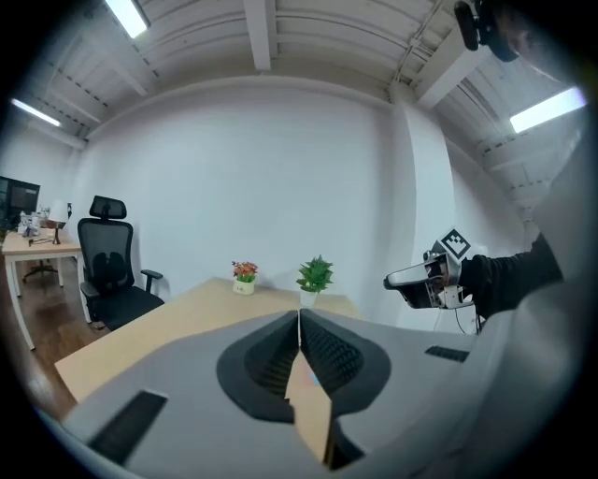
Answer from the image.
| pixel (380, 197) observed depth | 1.476 m |
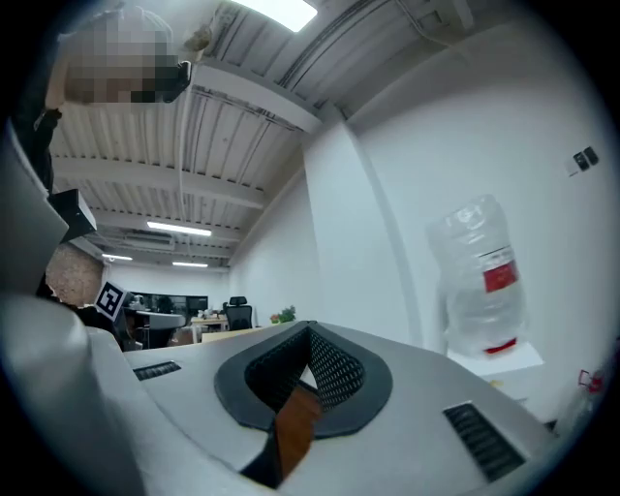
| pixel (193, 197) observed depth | 3.164 m |
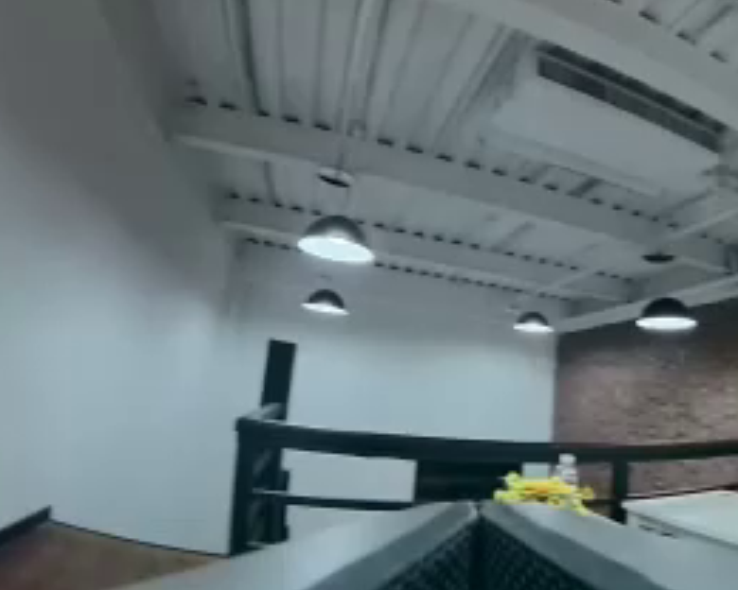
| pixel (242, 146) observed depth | 3.603 m |
